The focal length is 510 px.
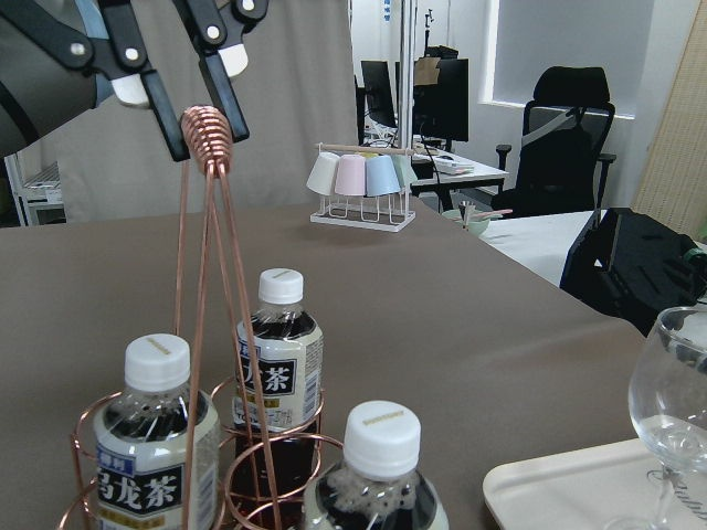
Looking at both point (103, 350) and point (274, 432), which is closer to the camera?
point (274, 432)

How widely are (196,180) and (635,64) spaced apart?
2.660 m

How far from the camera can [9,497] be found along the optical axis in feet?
1.488

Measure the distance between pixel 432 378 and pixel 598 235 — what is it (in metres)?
0.523

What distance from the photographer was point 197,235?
114.5cm

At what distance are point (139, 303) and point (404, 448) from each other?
0.716 meters

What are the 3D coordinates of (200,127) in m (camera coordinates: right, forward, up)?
(-0.064, 0.213, 0.057)

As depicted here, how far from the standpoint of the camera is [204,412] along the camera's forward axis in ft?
0.926

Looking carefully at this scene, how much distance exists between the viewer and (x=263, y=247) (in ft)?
3.499

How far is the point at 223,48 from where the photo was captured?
225 millimetres

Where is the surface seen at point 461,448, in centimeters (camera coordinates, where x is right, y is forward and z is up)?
(10.5, 50.3, -18.3)

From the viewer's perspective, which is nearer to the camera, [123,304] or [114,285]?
[123,304]

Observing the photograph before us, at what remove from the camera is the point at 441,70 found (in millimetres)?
2104

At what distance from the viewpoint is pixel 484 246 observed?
1.050 meters

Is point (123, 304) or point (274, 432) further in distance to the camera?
point (123, 304)

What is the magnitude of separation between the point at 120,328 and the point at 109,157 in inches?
47.52

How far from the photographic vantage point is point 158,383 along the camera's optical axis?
252mm

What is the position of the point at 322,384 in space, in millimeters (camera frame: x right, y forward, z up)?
(-39, 608, -145)

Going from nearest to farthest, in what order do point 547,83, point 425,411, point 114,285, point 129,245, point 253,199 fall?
point 425,411 < point 114,285 < point 129,245 < point 253,199 < point 547,83

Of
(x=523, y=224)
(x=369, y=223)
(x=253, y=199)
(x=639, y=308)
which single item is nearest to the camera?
(x=639, y=308)

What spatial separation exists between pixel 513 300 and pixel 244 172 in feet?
4.359

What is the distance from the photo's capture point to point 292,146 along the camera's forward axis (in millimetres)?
1909

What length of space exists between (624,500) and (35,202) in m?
1.912
